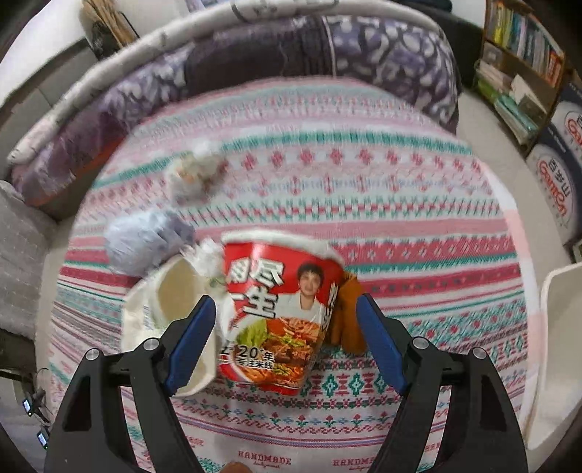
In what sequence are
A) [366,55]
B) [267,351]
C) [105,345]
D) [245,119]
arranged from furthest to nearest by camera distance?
[366,55] → [245,119] → [105,345] → [267,351]

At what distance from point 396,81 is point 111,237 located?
46.3 cm

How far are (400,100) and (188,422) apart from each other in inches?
17.56

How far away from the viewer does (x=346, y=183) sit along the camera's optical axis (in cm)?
19.2

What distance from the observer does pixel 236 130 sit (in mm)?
241

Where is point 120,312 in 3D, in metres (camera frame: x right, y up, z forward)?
(-0.170, -0.076, 0.168)

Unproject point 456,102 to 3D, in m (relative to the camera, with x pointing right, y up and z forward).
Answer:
(0.336, 0.272, 0.301)

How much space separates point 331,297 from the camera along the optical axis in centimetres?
12.5

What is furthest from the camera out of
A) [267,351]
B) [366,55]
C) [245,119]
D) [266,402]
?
[366,55]

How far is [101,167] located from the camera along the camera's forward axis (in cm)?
43.9

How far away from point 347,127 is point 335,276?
17.4 cm

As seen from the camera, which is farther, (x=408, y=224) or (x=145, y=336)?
(x=408, y=224)

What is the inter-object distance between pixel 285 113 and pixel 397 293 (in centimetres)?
23.1

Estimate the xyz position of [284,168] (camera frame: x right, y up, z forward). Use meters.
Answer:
(-0.006, 0.065, 0.207)

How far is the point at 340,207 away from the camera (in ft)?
0.601

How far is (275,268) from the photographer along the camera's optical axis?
0.114 meters

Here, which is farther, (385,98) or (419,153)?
(385,98)

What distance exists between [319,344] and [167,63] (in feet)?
1.702

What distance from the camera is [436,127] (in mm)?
222

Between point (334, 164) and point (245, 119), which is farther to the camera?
point (245, 119)

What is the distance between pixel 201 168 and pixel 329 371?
200mm

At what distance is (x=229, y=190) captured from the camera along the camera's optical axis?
0.208m

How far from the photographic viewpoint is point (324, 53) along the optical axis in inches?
11.15
